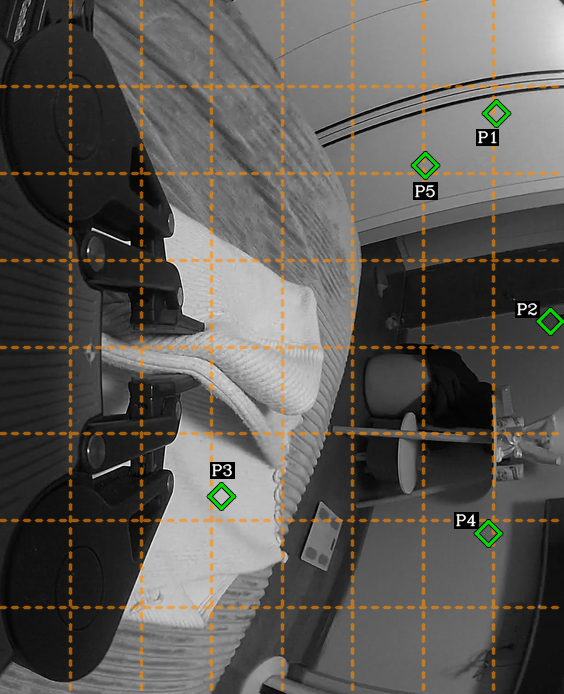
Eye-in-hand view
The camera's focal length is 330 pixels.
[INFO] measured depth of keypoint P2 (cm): 181
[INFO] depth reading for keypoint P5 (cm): 110
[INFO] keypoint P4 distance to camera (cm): 115
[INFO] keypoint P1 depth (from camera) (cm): 83
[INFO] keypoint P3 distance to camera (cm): 22
